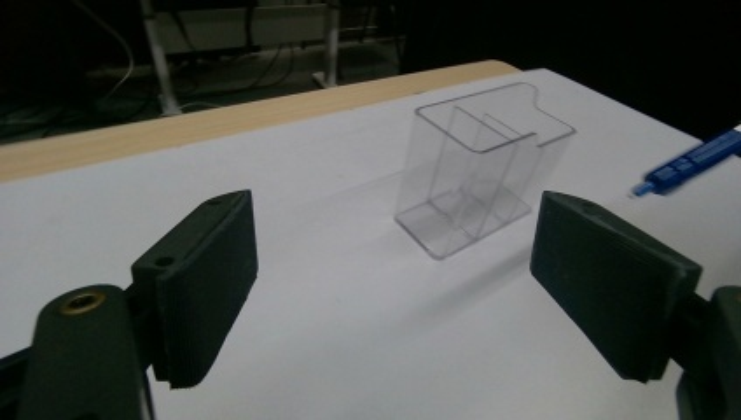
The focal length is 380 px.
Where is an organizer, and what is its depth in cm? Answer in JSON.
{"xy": [484, 135], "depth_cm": 32.6}
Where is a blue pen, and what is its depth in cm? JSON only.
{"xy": [668, 177], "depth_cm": 17.1}
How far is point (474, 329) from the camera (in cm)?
25.6
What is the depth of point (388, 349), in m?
0.24
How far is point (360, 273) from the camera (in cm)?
28.2
